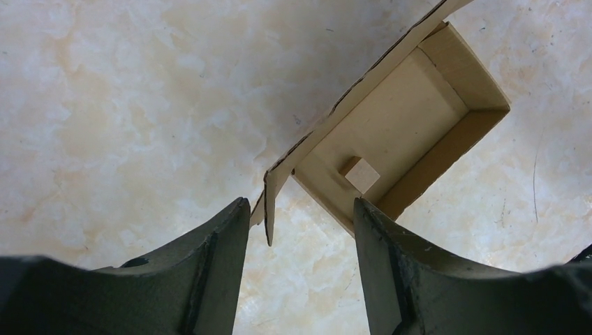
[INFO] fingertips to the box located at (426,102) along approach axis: 6.5 inches
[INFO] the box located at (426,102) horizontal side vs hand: right
